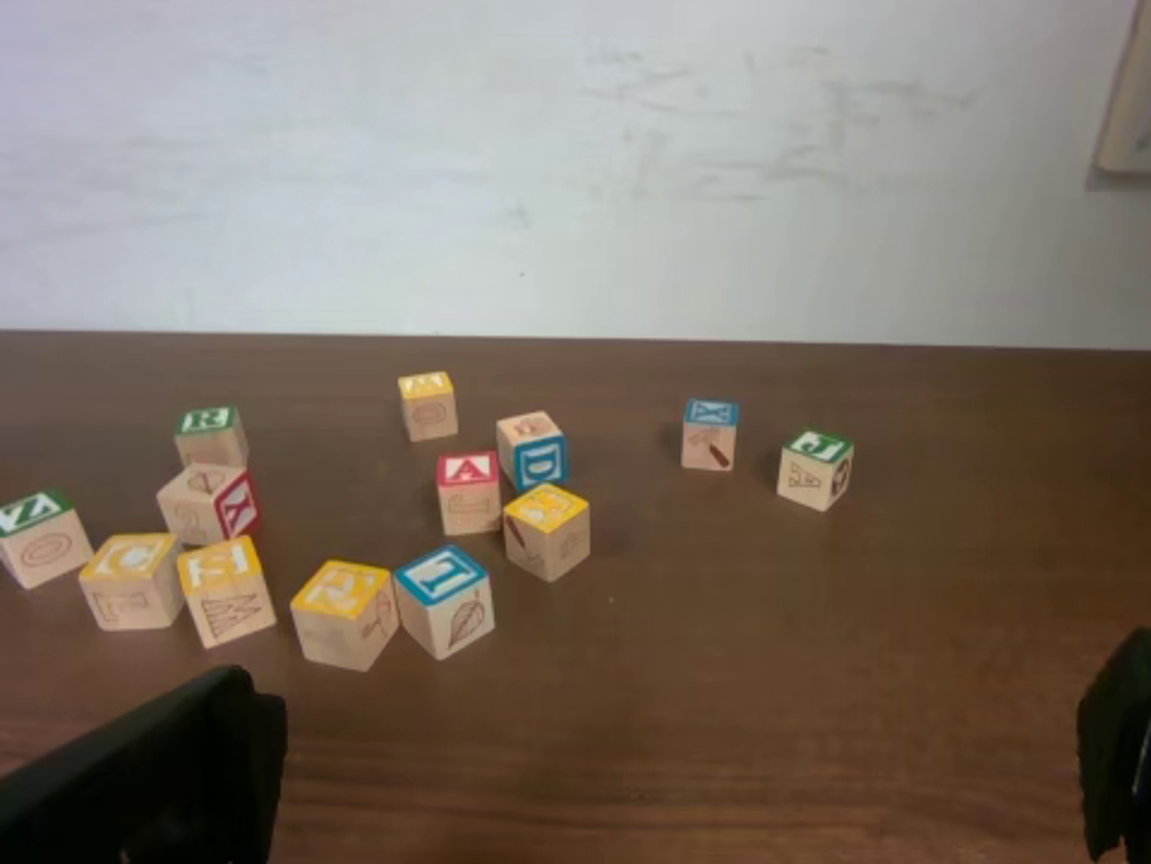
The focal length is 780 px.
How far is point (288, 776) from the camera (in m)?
0.279
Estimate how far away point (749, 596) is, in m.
0.369
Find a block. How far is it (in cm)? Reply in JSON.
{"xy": [344, 603], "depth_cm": 31.5}
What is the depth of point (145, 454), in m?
0.469
